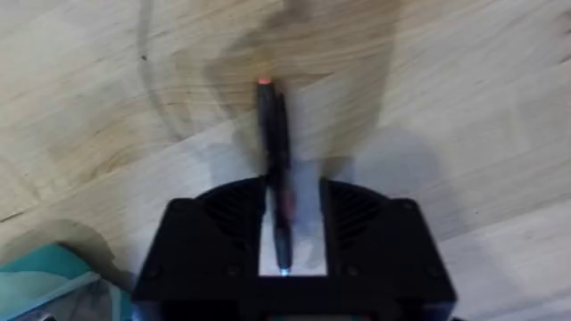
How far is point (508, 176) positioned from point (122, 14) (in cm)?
24.5

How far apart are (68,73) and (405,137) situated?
19.8cm

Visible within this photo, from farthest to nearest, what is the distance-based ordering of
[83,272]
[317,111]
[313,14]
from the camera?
[83,272] → [317,111] → [313,14]

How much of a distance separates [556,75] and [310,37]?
5.44 inches

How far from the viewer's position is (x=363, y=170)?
206mm

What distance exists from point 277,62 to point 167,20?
62 mm

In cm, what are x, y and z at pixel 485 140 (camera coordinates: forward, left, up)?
(19.7, -11.8, 0.9)

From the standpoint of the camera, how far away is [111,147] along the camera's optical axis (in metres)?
0.201

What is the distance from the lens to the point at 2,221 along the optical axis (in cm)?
22.4

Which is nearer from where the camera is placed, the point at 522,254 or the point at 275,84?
the point at 275,84

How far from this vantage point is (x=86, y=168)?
0.207 m

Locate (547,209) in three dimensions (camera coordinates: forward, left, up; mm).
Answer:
(216, -170, -36)

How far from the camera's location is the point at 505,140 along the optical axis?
0.646 feet

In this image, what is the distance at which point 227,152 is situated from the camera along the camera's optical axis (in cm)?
20.2

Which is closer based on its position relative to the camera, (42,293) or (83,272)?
(42,293)

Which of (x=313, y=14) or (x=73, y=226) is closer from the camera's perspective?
(x=313, y=14)

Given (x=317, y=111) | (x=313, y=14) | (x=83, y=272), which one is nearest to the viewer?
(x=313, y=14)

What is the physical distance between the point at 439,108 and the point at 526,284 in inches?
6.33

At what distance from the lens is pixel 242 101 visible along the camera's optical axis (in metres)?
0.189

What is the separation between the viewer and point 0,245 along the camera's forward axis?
23.2 cm

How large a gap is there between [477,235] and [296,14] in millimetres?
188

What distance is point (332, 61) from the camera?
0.589ft

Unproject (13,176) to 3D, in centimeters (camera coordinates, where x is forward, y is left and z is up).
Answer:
(21.0, 17.8, -1.4)
